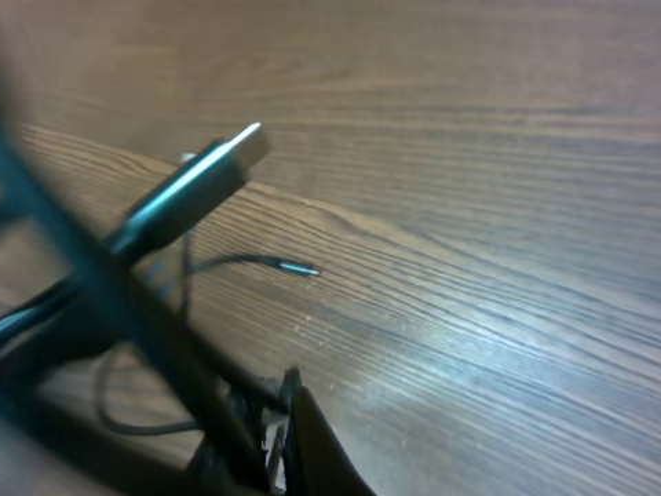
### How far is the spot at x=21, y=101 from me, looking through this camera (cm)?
46.7 cm

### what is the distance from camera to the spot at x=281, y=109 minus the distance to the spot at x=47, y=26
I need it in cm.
-12.4 cm

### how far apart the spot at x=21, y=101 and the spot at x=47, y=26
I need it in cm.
10.9 cm

